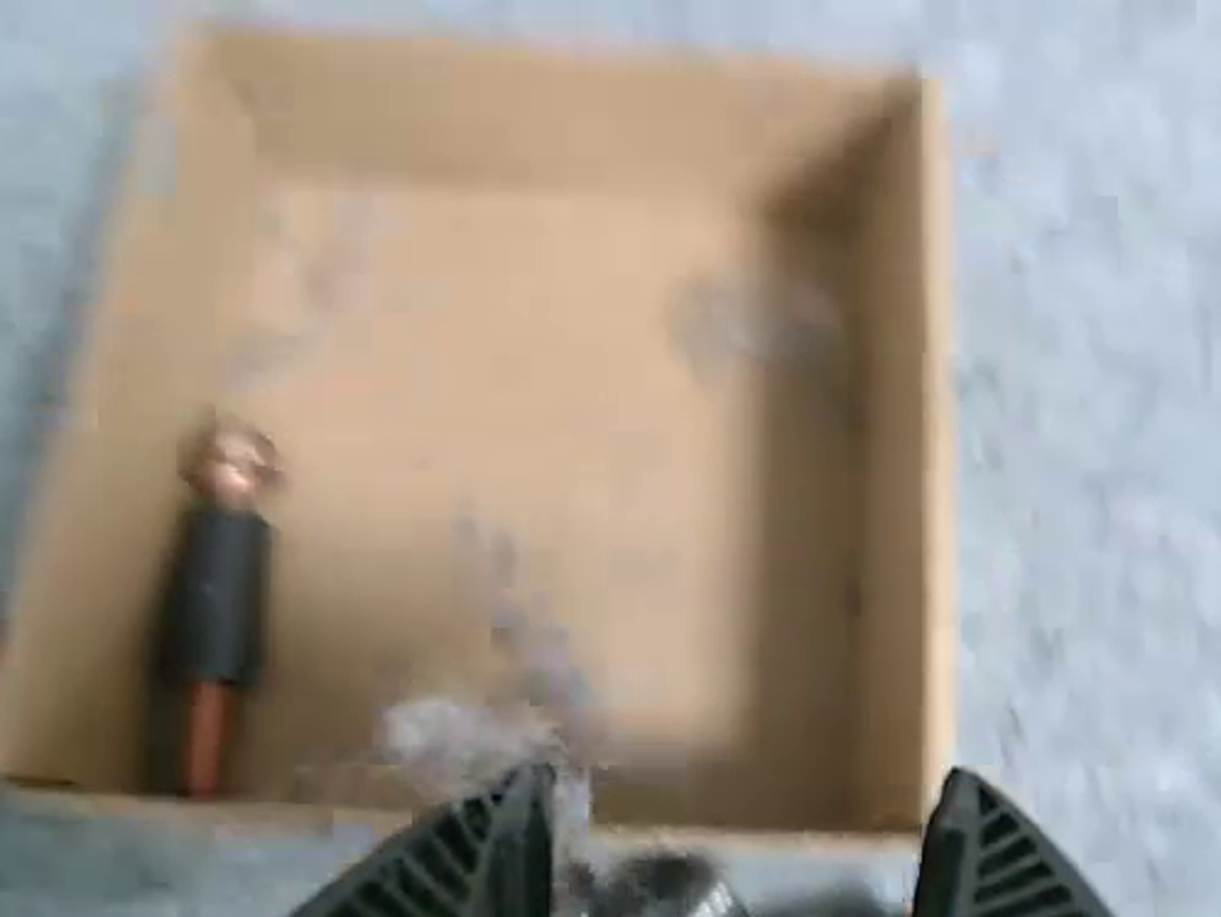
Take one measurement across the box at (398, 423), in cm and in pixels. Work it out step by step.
Physical size ≈ 15.6 cm
Opposite edges: (68, 404), (951, 456)
Size in pixels = √((951 - 68)² + (456 - 404)²) = 885 px
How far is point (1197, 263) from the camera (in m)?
0.279
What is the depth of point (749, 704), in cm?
23.3
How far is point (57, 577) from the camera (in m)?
0.185
